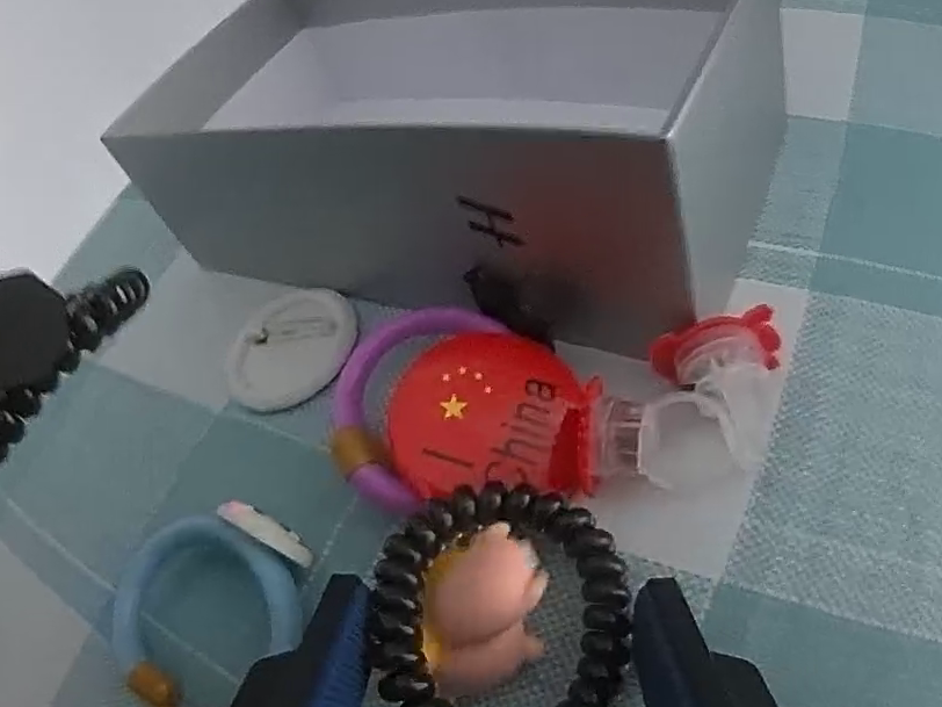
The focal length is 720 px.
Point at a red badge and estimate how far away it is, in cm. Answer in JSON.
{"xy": [478, 406], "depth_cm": 14.5}
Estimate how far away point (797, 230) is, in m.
0.168
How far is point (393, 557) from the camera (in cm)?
12.0
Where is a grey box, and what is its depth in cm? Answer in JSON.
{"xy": [511, 139], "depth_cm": 12.0}
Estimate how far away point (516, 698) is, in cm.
12.7
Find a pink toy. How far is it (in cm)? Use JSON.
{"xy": [485, 585], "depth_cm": 11.7}
